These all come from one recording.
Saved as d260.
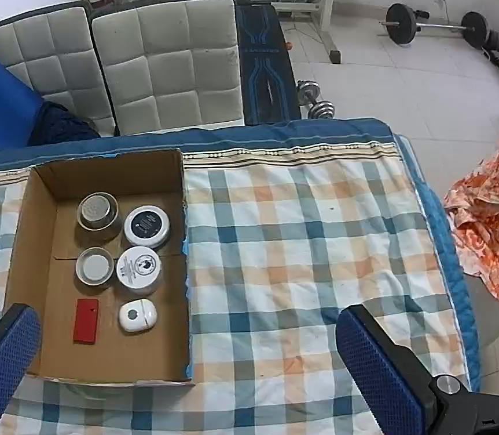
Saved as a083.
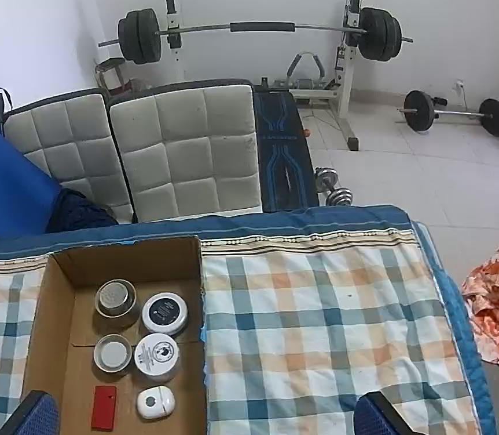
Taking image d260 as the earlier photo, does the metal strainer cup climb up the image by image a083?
no
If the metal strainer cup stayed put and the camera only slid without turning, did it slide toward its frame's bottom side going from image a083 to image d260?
yes
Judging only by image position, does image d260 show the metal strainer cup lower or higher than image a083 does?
higher
